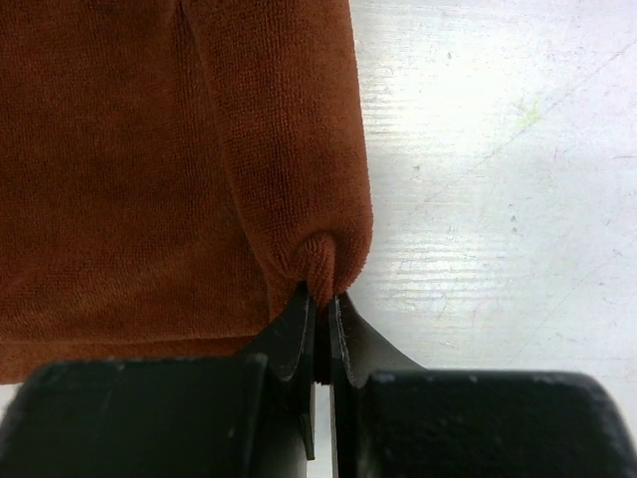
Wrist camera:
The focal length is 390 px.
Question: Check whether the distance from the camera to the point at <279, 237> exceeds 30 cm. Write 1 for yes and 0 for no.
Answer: 0

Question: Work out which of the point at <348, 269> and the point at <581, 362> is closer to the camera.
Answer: the point at <348, 269>

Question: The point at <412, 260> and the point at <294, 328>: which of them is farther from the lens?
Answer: the point at <412, 260>

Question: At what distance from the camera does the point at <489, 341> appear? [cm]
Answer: about 16.9 cm

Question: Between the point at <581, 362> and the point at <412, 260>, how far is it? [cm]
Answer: about 9.0 cm

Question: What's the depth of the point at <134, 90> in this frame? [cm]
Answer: about 13.6 cm

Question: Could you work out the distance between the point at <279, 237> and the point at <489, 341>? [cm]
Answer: about 10.4 cm

